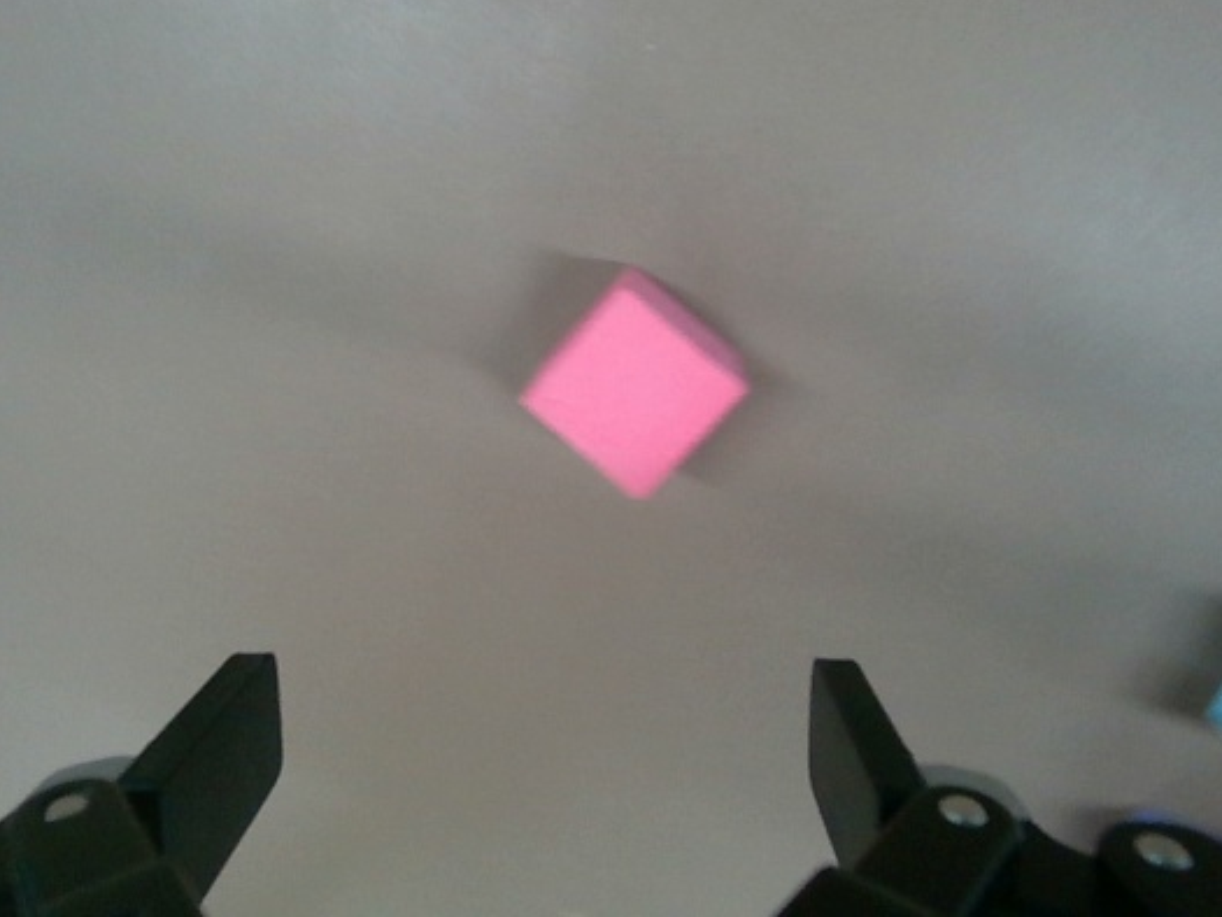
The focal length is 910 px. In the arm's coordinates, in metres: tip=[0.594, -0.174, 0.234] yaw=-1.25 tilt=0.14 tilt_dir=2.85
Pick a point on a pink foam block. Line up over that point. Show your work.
Pink foam block: pixel (643, 380)
Spot straight below the gripper: (613, 435)
Error right in the picture: about 0.011 m
Error up in the picture: about 0.022 m
Picture right, in the arm's axes = (cos(yaw), sin(yaw)) = (cos(-1.25), sin(-1.25)) = (0.315, -0.949)
Picture up, in the arm's axes = (-sin(yaw), cos(yaw)) = (0.949, 0.315)
Move = error right * picture right + error up * picture up = 0.011 * (0.315, -0.949) + 0.022 * (0.949, 0.315) = (0.024, -0.004) m
Target = tip + move = (0.594, -0.174) + (0.024, -0.004) = (0.618, -0.178) m
Length of the move = sqrt(0.024^2 + (-0.004)^2) = 0.024 m
Lined up already (within 0.02 m)? 0.024 >= 0.02, so no
